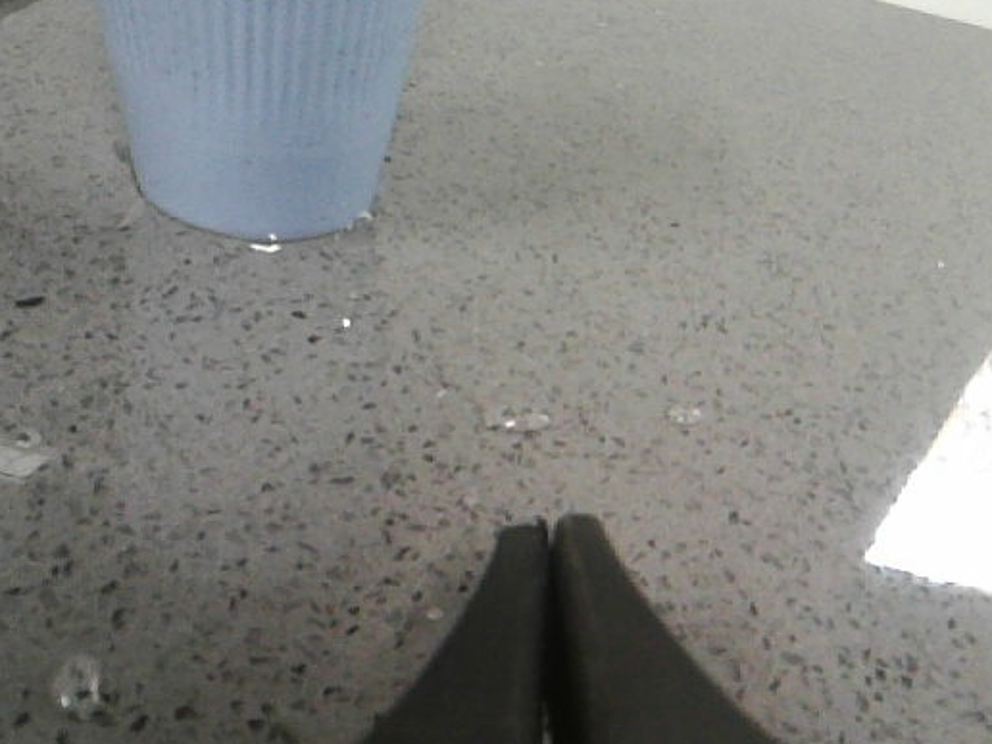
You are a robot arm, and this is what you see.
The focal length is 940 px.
Query: Is the light-blue cup at 264,10 less than 4 inches from where the fingers end? (yes/no)
Result: No.
